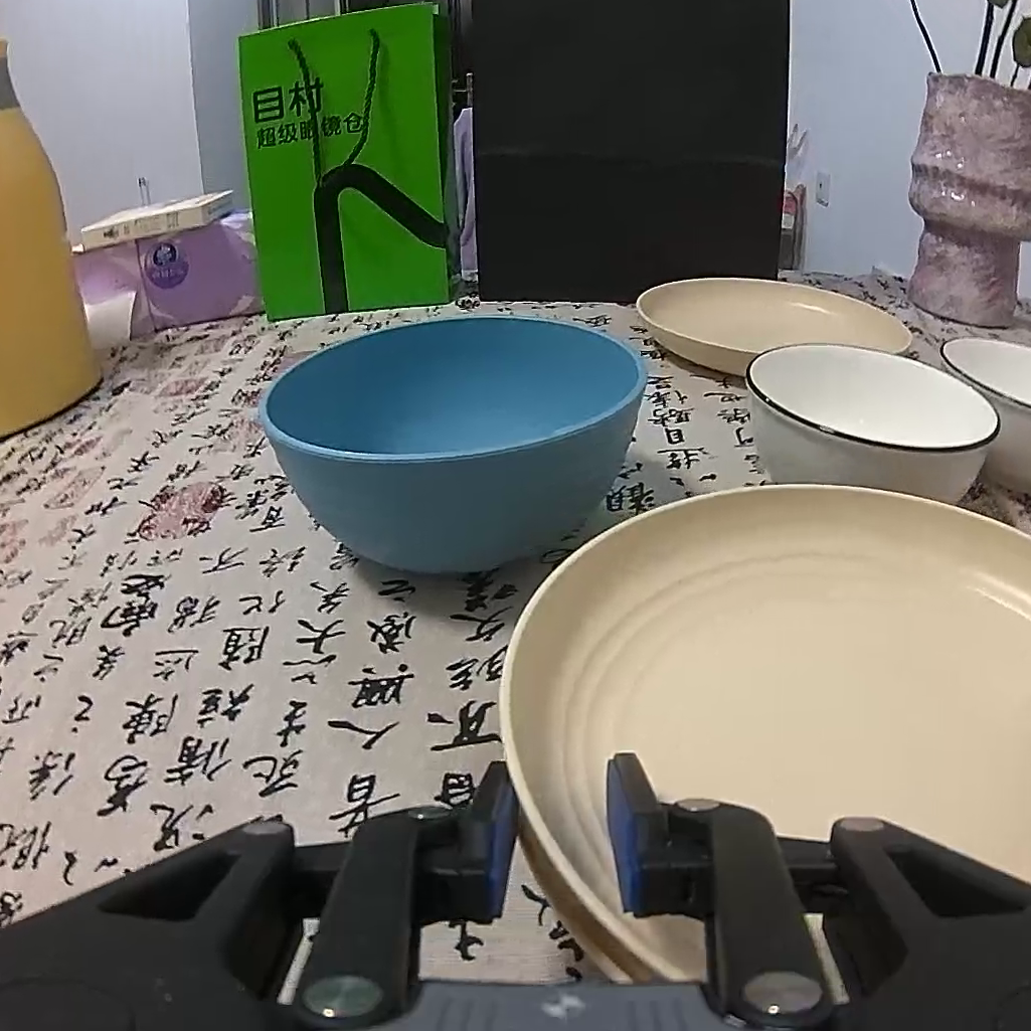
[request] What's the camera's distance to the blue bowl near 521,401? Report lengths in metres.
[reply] 0.354 m
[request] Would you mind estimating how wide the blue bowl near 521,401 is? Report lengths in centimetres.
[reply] 12.9 cm
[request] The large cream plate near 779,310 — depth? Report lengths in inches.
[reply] 22.8 in
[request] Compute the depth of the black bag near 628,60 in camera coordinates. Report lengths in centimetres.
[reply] 50.3 cm
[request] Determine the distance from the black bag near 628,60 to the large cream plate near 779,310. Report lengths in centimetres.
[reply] 24.9 cm
